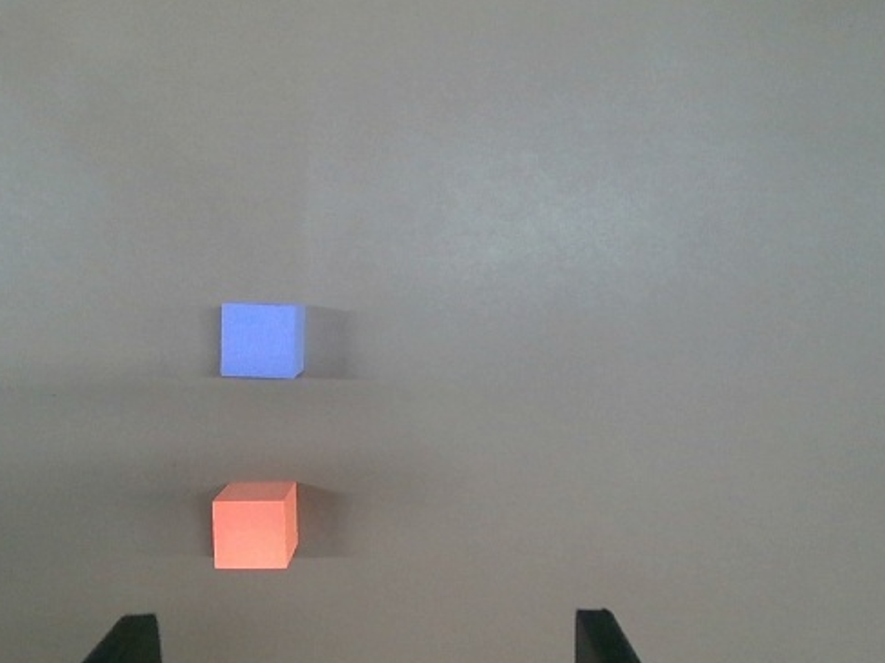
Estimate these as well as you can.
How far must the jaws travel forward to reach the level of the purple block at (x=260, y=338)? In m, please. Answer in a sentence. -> The forward distance from the fingertips along the approach axis to the purple block at (x=260, y=338) is 0.421 m.
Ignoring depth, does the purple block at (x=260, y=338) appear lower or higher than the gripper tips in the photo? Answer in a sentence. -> The purple block at (x=260, y=338) is higher in the photo.
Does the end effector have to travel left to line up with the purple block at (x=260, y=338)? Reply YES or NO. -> YES
